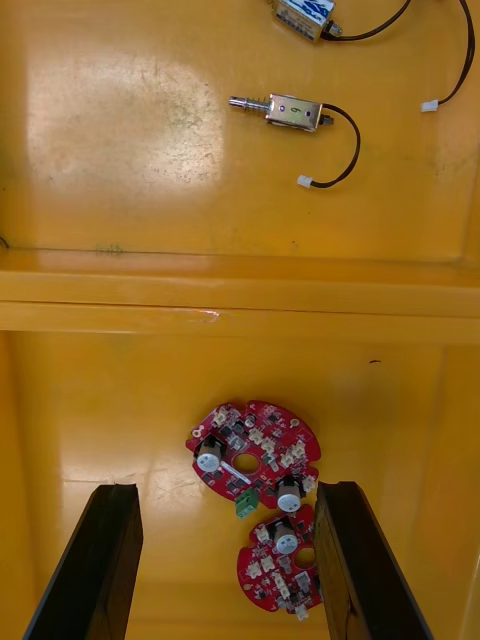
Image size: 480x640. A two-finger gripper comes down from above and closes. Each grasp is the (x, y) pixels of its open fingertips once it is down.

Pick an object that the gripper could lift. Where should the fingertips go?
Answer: [[265, 144], [280, 78]]

